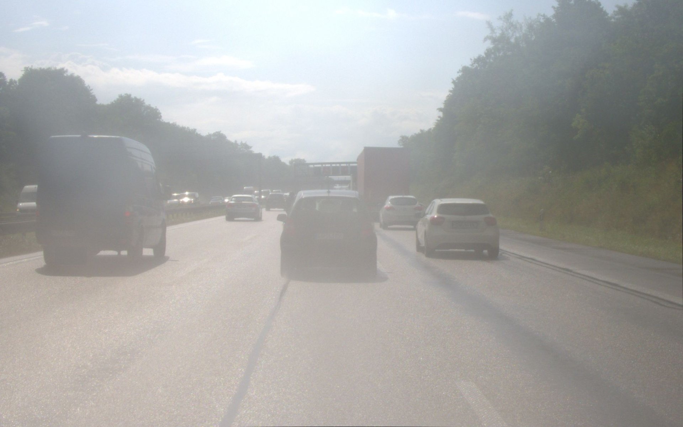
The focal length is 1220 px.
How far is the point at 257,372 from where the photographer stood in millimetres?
10044

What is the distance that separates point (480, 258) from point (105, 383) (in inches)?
755

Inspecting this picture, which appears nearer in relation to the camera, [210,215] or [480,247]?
[480,247]

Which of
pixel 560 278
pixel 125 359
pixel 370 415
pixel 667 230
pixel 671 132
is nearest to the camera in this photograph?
pixel 370 415

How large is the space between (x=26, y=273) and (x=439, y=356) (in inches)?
489

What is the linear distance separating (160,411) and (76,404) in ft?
2.42

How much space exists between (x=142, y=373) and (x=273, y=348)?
2068 mm

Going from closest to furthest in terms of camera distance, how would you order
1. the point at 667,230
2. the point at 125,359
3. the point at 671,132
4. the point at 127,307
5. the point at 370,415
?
the point at 370,415 < the point at 125,359 < the point at 127,307 < the point at 667,230 < the point at 671,132

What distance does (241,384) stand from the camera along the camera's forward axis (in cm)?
966

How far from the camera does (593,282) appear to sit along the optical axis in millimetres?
20740

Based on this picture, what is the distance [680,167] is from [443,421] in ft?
155

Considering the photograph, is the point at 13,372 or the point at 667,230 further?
the point at 667,230

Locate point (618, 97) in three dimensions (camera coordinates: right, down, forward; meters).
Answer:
(16.20, -6.41, 70.58)

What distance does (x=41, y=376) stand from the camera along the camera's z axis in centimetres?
992

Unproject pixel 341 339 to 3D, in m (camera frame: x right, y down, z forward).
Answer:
(0.02, 1.35, 12.69)

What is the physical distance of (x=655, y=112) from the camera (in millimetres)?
61072

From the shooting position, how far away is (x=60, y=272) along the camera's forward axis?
73.0ft

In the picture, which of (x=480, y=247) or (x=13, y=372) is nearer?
(x=13, y=372)

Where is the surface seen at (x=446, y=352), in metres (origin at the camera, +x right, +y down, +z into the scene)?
(1.02, 1.35, 11.59)

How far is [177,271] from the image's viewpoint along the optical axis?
906 inches

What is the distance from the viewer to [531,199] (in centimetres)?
7553

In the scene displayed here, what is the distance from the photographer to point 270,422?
806cm

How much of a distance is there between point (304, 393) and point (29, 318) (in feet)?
20.4
